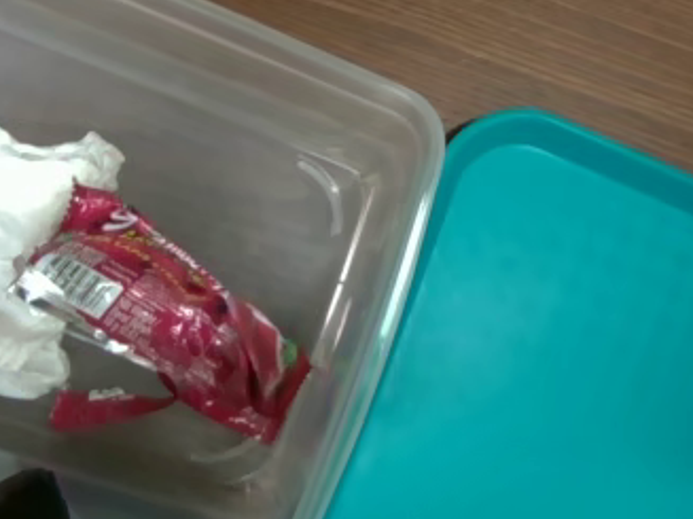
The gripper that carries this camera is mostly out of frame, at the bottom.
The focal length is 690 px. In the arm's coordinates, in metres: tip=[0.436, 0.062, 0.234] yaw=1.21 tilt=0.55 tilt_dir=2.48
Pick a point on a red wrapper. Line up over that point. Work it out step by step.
Red wrapper: pixel (109, 274)
Where the gripper would land: (306, 368)
Gap right in the image ≈ -0.075 m
Gap up in the image ≈ 0.039 m
Image right, in the arm's axes = (cos(yaw), sin(yaw)) = (cos(1.21), sin(1.21)) = (0.353, 0.936)
Image up, in the arm's axes = (-sin(yaw), cos(yaw)) = (-0.936, 0.353)
Move = gap right × image right + gap up × image up = -0.075 × (0.353, 0.936) + 0.039 × (-0.936, 0.353) = (-0.063, -0.056) m
Target = tip + move = (0.436, 0.062) + (-0.063, -0.056) = (0.373, 0.006) m
Length of the move = √((-0.063)² + (-0.056)²) = 0.084 m
Lined up to begin with (within 0.02 m)? 0.084 ≥ 0.02, so no
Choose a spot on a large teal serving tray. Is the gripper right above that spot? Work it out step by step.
Large teal serving tray: pixel (660, 348)
Where the gripper would land: (306, 368)
Gap right in the image ≈ 0.183 m
Gap up in the image ≈ 0.009 m
Image right, in the arm's axes = (cos(yaw), sin(yaw)) = (cos(1.21), sin(1.21)) = (0.353, 0.936)
Image up, in the arm's axes = (-sin(yaw), cos(yaw)) = (-0.936, 0.353)
Move = gap right × image right + gap up × image up = 0.183 × (0.353, 0.936) + 0.009 × (-0.936, 0.353) = (0.056, 0.174) m
Target = tip + move = (0.436, 0.062) + (0.056, 0.174) = (0.492, 0.236) m
Length of the move = √(0.056² + 0.174²) = 0.183 m
Lined up (within 0.02 m)? 0.183 ≥ 0.02, so no
